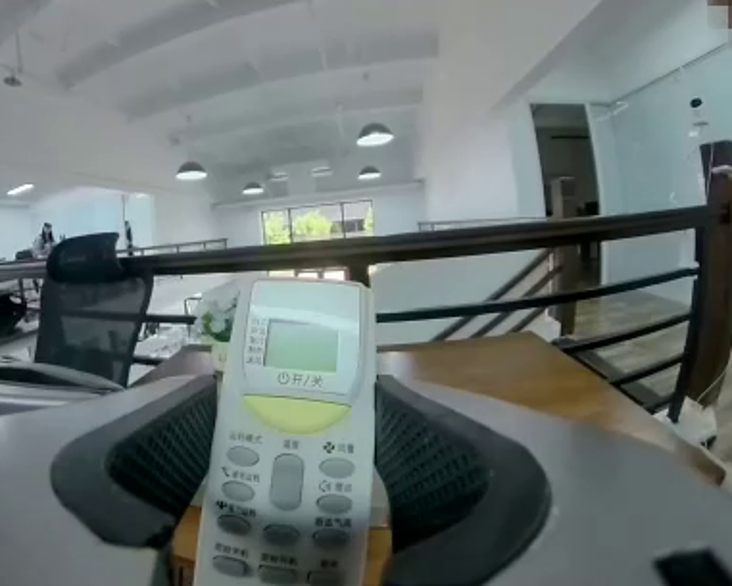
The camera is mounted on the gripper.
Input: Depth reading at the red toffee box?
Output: Red toffee box not found
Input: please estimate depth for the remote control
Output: About 0.08 m
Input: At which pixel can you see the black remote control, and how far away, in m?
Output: Not found
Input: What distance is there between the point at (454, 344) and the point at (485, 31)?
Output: About 3.09 m
